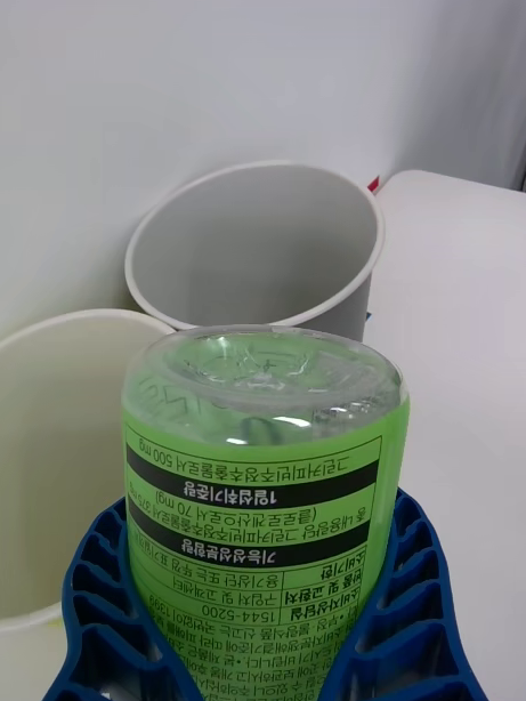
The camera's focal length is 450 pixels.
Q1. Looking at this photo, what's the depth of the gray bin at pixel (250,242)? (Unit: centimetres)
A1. 46.5 centimetres

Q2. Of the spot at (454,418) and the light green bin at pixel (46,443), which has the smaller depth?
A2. the light green bin at pixel (46,443)

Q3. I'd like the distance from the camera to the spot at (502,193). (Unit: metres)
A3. 0.696 metres

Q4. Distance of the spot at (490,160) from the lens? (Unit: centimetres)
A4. 113.6 centimetres

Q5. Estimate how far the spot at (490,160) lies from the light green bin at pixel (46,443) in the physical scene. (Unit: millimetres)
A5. 1213 millimetres

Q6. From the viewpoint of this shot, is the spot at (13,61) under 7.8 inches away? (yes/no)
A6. no

